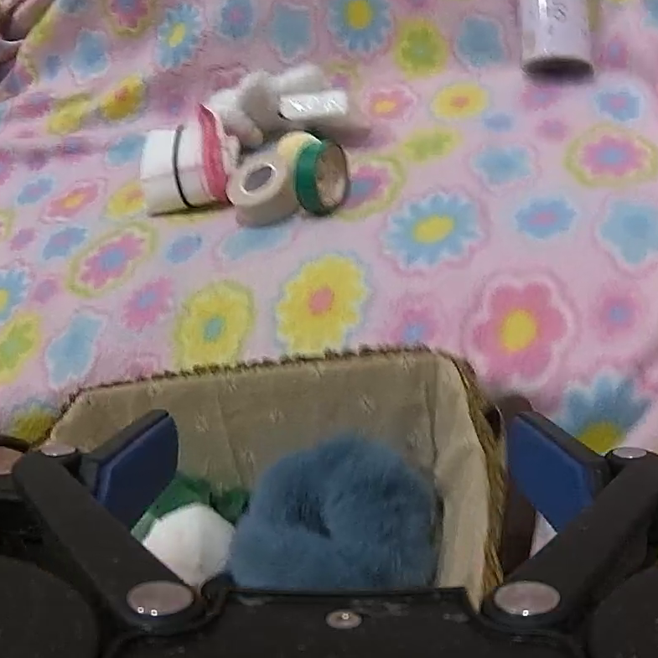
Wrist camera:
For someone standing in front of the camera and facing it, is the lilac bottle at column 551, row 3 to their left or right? left
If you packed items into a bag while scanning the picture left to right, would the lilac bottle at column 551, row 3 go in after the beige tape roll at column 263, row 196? yes
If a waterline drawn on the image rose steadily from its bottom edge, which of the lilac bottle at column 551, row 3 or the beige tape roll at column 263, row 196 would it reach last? the lilac bottle
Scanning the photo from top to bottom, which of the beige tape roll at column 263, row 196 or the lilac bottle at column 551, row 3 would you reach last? the beige tape roll
